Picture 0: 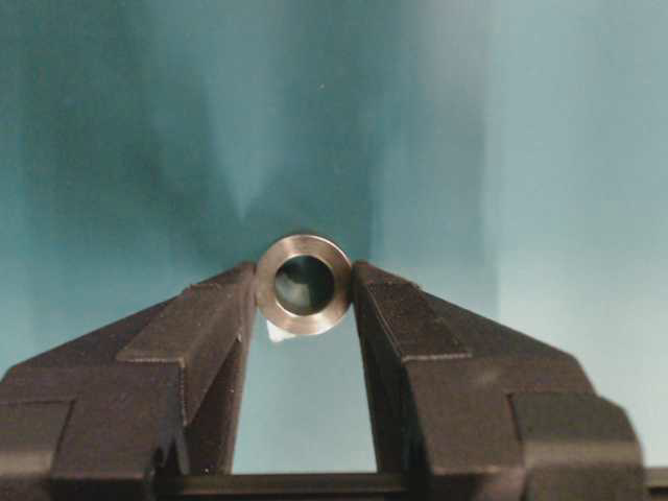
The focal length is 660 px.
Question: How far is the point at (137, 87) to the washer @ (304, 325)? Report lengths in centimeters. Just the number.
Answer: 6.9

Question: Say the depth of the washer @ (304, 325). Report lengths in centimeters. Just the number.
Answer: 16.4

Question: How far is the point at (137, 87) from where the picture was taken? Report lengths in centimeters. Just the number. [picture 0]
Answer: 15.1

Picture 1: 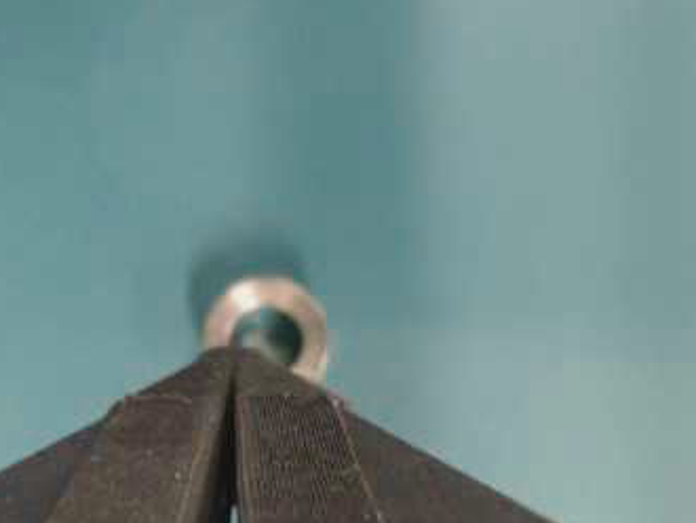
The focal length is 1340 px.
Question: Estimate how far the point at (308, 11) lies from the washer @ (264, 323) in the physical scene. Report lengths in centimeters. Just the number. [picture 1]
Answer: 6.1

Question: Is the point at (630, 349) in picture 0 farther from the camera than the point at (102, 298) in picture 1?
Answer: no

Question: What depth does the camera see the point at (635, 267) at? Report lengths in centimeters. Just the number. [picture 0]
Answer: 15.9

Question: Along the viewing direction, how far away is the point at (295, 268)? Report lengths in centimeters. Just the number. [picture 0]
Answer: 16.9

